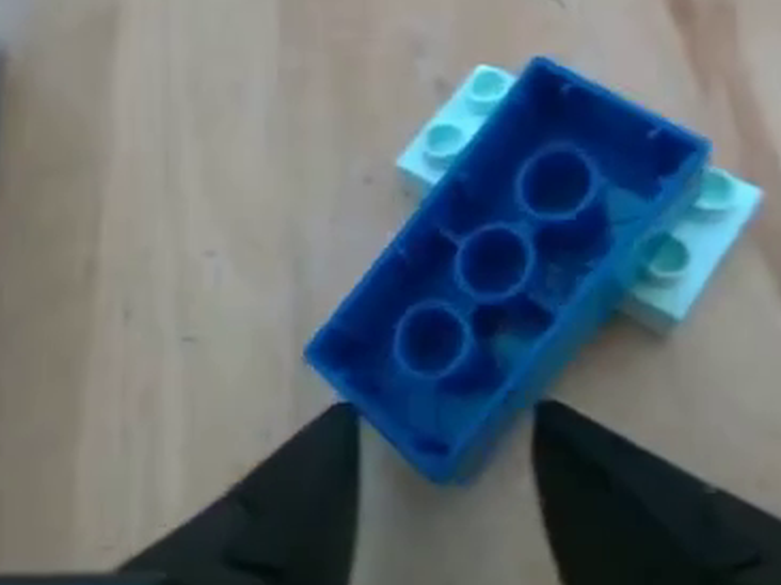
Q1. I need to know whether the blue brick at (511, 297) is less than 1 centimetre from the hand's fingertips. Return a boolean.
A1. false

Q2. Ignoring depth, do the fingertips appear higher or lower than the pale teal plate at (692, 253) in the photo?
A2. lower

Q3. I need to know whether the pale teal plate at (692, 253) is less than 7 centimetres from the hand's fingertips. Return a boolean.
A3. true

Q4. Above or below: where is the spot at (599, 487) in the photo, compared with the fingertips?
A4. below

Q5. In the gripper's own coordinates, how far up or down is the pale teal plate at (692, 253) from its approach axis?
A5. up: 2.3 centimetres

